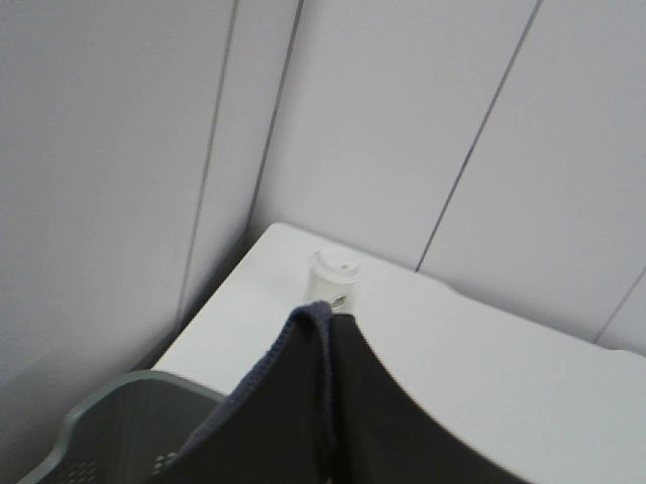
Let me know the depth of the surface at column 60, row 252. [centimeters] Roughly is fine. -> That's 43 cm.
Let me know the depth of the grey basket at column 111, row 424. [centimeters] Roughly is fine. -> That's 44 cm.
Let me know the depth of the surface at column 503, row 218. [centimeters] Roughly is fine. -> That's 102 cm.
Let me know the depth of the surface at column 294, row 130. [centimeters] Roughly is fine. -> That's 104 cm.
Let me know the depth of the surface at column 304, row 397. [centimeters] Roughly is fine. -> That's 8 cm.
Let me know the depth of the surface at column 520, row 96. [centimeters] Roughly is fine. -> That's 91 cm.
